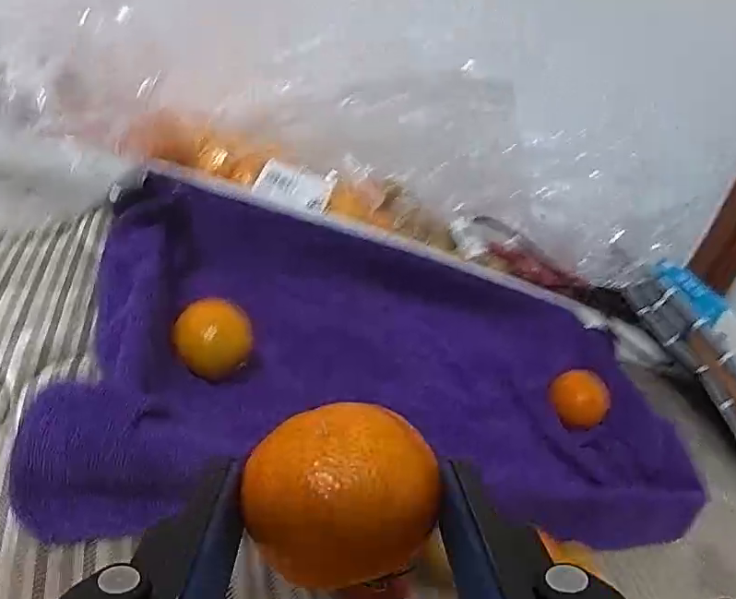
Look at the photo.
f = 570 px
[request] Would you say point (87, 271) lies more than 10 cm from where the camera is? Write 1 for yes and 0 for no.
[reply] 1
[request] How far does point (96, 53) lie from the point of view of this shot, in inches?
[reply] 10.5 in
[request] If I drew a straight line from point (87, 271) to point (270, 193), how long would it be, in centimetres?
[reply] 17.4 cm
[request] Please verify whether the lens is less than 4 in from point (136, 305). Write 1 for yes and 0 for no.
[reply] 0
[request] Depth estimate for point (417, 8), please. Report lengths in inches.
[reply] 18.7 in
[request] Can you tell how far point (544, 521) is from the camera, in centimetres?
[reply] 23.3 cm
